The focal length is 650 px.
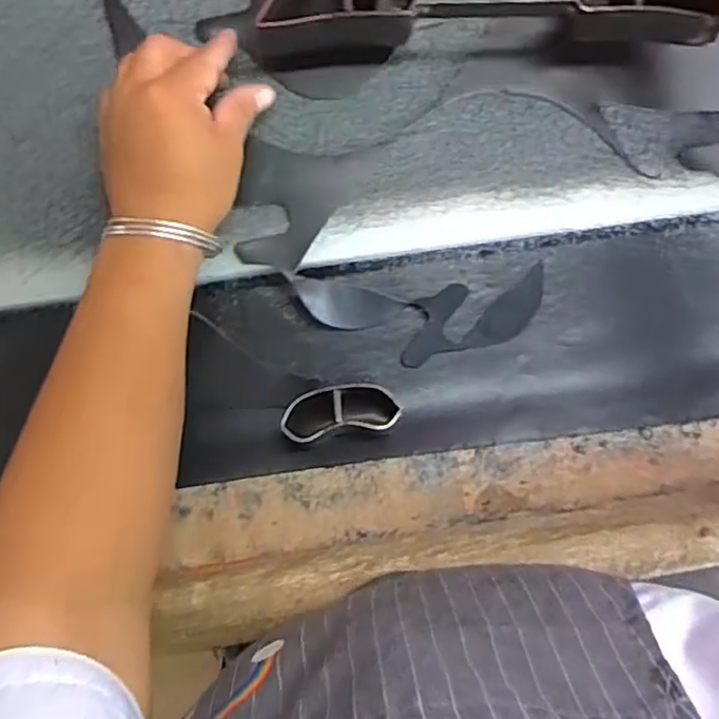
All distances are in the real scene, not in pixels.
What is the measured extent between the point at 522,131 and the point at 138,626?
37.2 cm

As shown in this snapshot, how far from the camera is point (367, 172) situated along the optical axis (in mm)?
424

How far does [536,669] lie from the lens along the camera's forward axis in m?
0.25

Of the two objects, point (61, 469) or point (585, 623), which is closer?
point (585, 623)

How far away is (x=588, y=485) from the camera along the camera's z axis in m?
0.46

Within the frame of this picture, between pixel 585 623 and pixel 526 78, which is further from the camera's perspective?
pixel 526 78

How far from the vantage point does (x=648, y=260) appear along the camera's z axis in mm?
464

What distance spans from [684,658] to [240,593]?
10.35 inches

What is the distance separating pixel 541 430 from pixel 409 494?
0.10 meters

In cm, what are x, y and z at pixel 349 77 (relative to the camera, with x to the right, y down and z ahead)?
(-0.6, -18.3, 42.3)

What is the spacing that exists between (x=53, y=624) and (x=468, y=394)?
0.937 feet

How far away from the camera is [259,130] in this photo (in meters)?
0.42

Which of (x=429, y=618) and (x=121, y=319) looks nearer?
(x=429, y=618)

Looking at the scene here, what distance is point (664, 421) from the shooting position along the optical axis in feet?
1.50

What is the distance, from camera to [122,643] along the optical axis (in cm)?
32.7

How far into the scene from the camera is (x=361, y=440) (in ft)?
1.49

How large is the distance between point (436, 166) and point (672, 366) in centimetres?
21.8

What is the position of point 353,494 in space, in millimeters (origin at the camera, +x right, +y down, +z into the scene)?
(-4, 95, 456)

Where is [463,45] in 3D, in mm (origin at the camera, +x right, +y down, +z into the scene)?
(67, -202, 421)

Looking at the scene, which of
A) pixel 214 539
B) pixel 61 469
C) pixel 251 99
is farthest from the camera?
pixel 214 539

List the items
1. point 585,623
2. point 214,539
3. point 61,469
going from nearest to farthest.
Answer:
point 585,623
point 61,469
point 214,539

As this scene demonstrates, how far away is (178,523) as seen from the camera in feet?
1.49

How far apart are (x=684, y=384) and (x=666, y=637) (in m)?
0.24
